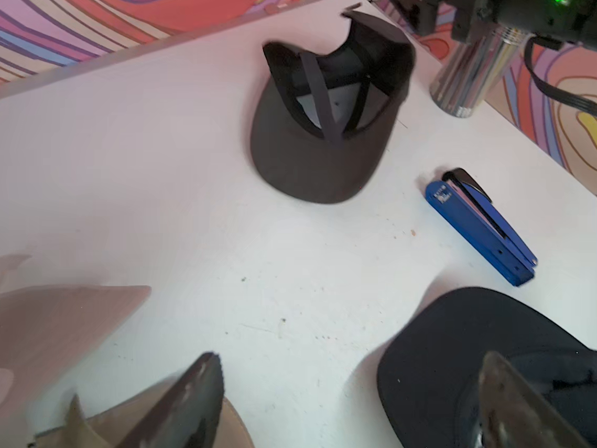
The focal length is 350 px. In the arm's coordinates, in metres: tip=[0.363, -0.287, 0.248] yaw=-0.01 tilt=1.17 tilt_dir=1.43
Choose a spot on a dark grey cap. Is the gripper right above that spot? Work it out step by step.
Dark grey cap: at (319, 158)
Spot straight below the gripper: (251, 440)
Gap right in the picture ≈ 0.034 m
Gap up in the picture ≈ 0.252 m
Picture right, in the arm's axes = (cos(yaw), sin(yaw)) = (cos(-0.01), sin(-0.01)) = (1.000, -0.010)
Picture up, in the arm's axes = (-sin(yaw), cos(yaw)) = (0.010, 1.000)
Move = gap right * picture right + gap up * picture up = 0.034 * (1.000, -0.010) + 0.252 * (0.010, 1.000) = (0.037, 0.252) m
New position = tip + move = (0.363, -0.287) + (0.037, 0.252) = (0.400, -0.035) m
Length of the move = sqrt(0.037^2 + 0.252^2) = 0.255 m
Lined up (within 0.02 m)? 0.255 >= 0.02, so no
